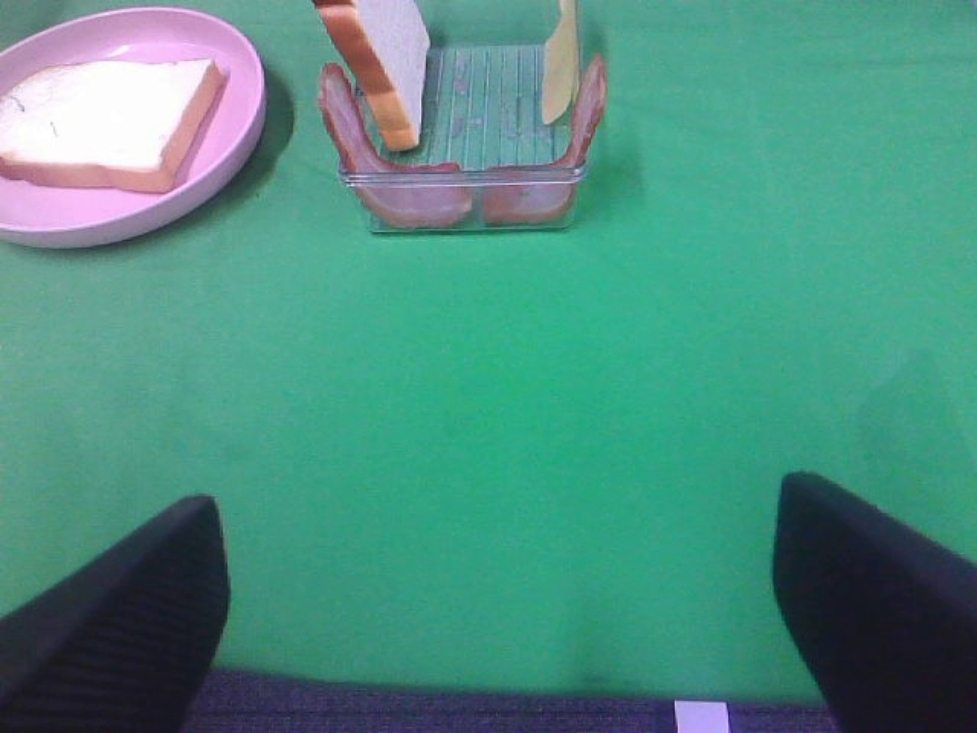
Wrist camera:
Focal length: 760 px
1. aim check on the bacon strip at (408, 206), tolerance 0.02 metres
nope
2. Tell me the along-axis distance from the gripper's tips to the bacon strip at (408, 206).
0.317 metres
